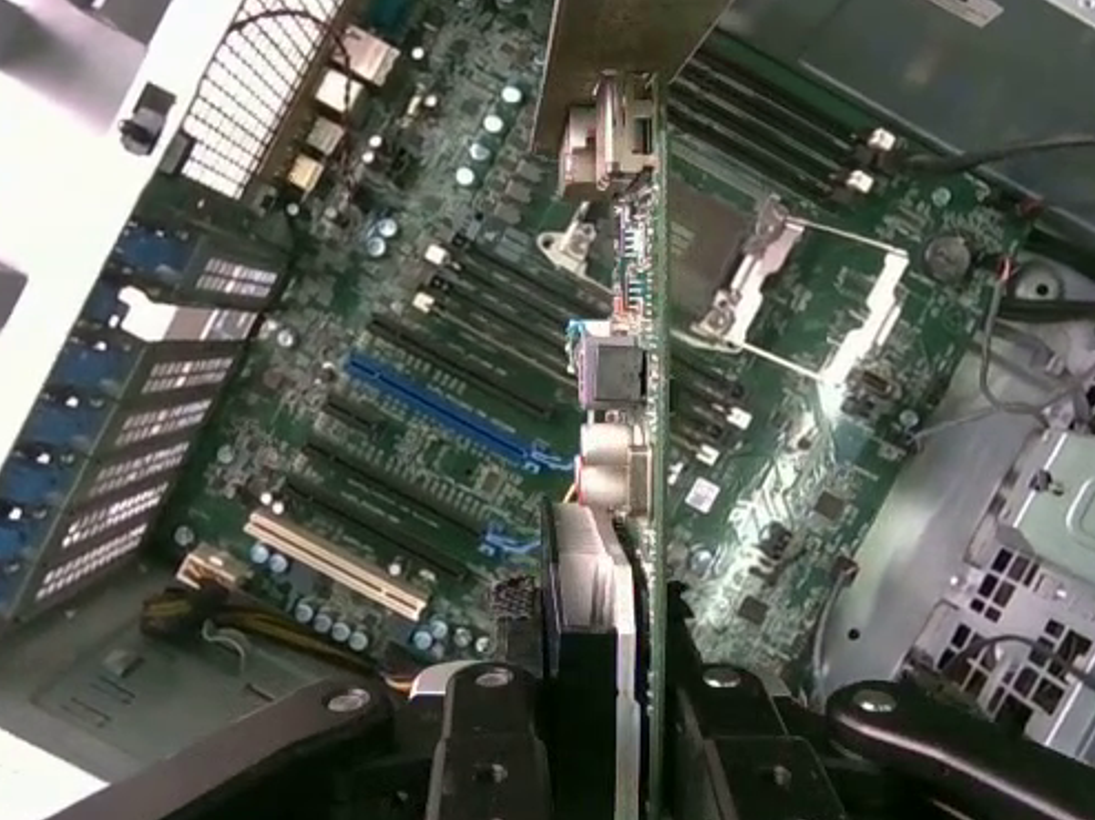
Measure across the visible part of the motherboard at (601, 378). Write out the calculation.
Real span: about 30.0 cm
Edge pixels: (270, 210), (871, 515)
Span in the image = sqrt((871 - 270)^2 + (515 - 210)^2) = 674 px
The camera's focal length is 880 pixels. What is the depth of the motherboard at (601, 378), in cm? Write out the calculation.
Distance = focal length * real span / span in the image = 880 * 30.0 / 674 = 39.2 cm
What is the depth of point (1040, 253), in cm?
40.8
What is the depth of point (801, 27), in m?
0.356
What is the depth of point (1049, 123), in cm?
32.0
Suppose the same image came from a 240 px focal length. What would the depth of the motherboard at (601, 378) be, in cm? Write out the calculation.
Distance = focal length * real span / span in the image = 240 * 30.0 / 674 = 10.7 cm
